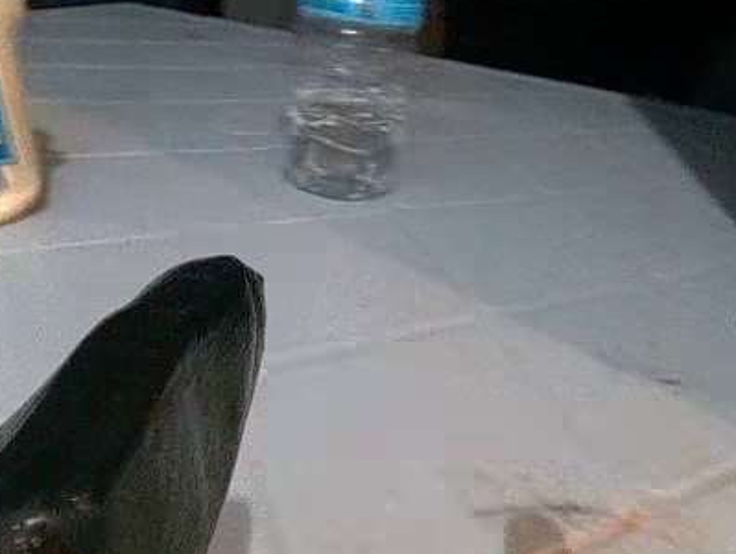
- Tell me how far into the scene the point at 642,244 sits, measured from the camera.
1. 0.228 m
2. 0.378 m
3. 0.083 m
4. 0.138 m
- 2
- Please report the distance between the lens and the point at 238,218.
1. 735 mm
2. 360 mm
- 2
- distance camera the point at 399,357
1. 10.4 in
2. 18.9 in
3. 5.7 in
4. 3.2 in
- 1
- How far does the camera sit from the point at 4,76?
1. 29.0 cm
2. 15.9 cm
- 1
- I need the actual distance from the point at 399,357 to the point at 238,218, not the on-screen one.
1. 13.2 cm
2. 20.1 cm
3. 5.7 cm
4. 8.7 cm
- 1
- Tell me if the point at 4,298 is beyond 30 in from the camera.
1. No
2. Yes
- 1
